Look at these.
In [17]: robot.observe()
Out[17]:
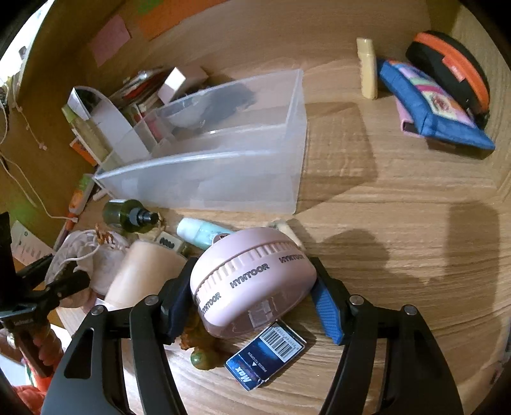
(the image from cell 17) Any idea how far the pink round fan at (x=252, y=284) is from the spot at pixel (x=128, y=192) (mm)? 220 mm.
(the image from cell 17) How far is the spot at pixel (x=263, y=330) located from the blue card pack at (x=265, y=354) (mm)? 17 mm.
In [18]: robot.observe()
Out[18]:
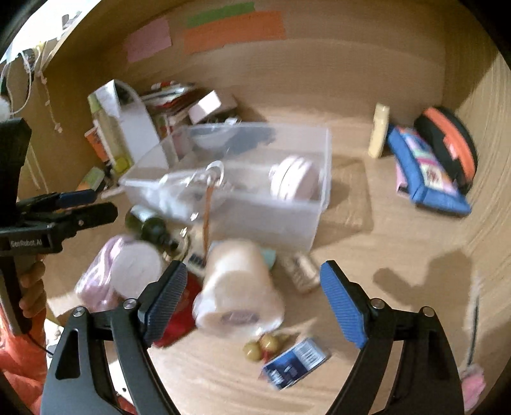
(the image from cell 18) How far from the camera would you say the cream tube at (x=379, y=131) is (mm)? 269 mm.
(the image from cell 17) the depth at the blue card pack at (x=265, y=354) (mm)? 98 mm.
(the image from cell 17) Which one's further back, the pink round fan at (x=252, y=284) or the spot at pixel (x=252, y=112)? The spot at pixel (x=252, y=112).
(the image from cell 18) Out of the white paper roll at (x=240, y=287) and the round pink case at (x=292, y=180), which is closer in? The white paper roll.
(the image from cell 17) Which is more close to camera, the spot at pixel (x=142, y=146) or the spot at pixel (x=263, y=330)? The spot at pixel (x=263, y=330).
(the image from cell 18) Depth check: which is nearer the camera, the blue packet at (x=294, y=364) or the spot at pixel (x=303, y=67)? The blue packet at (x=294, y=364).
